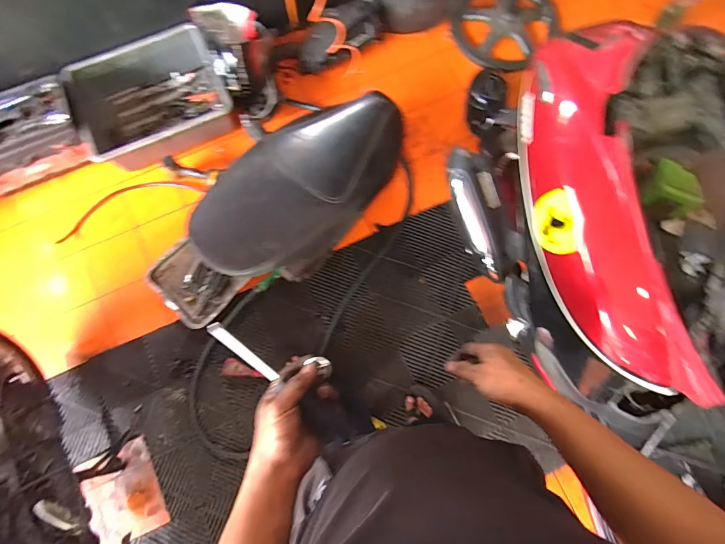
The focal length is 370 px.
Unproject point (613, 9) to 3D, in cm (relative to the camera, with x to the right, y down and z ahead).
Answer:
(109.2, -114.2, 160.2)

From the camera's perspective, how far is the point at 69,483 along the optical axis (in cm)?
102.3

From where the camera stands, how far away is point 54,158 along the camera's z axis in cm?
136.6

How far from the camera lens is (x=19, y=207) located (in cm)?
143.2

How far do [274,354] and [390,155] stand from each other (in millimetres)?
805

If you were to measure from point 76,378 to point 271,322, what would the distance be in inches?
28.42

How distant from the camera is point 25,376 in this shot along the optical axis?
3.676ft

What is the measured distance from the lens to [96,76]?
1365mm

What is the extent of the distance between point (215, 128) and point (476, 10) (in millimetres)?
1215

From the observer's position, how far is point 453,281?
4.488 feet

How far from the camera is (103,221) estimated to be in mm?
1431

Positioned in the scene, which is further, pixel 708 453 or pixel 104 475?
pixel 104 475

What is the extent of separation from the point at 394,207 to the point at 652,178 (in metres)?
0.95

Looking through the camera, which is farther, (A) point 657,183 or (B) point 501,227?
(A) point 657,183

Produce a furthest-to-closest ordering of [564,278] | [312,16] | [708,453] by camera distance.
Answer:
[312,16], [708,453], [564,278]

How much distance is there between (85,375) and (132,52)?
4.031 feet

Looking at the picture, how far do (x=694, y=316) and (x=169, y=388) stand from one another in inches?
61.59

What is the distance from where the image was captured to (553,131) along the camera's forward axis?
71.9cm

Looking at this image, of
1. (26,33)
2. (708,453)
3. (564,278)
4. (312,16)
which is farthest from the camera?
(26,33)

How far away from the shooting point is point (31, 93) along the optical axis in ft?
4.26

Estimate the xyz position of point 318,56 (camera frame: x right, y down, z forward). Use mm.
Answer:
(-180, -889, 1521)

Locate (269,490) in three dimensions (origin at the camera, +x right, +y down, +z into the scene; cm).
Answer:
(-9.4, 22.2, 37.5)
